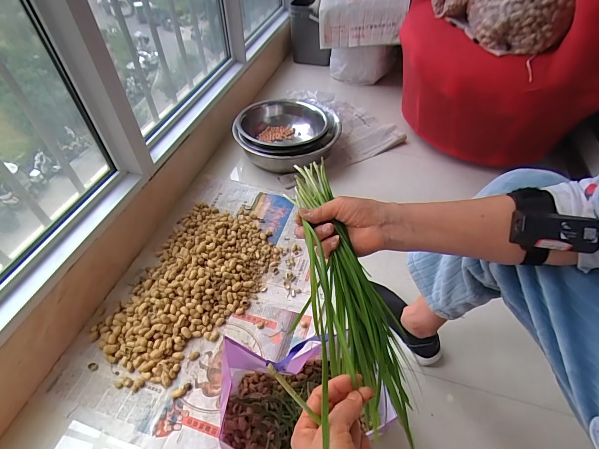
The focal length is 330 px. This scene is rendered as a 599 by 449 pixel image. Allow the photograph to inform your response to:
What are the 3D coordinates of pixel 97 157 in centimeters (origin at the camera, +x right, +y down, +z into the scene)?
(-51.1, -17.1, 82.6)

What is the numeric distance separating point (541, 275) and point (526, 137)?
2.809 feet

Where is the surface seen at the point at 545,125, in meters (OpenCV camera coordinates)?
(0.757, -0.304, 1.005)

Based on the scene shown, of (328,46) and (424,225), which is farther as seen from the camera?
(328,46)

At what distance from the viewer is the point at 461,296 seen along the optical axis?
1.745 ft

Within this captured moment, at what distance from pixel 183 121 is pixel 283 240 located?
62.9cm

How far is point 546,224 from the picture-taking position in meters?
0.303

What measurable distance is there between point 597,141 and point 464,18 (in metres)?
0.684

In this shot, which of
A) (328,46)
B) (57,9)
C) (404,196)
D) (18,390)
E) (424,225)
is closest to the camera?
(424,225)

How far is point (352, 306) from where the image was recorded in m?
0.386

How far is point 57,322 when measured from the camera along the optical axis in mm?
733

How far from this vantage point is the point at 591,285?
36.4 cm

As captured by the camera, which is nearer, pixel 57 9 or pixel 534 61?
pixel 57 9

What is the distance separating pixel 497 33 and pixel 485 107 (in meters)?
0.197

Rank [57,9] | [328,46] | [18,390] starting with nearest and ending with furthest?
1. [57,9]
2. [18,390]
3. [328,46]

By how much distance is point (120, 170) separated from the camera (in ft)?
2.853

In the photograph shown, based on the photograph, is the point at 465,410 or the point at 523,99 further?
the point at 523,99

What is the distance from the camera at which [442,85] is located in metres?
1.025

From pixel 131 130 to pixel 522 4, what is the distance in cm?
106.7

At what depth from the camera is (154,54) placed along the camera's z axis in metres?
1.026

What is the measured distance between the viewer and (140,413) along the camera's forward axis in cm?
66.9

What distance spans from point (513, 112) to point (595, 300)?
79.8 centimetres

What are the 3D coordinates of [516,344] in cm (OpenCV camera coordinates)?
(51.1, 28.2, 76.7)
